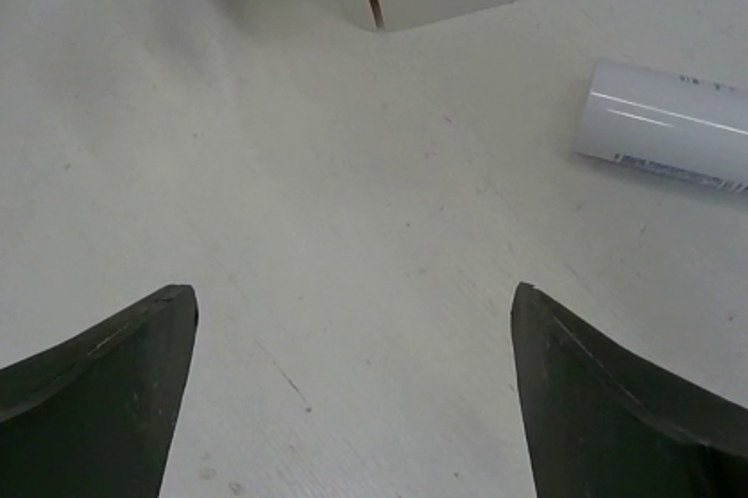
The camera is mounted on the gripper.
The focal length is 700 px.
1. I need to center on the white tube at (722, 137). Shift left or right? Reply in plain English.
From the hand's current position, the white tube at (722, 137) is to the right.
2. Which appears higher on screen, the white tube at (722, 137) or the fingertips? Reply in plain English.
In the photo, the white tube at (722, 137) appears higher than the fingertips.
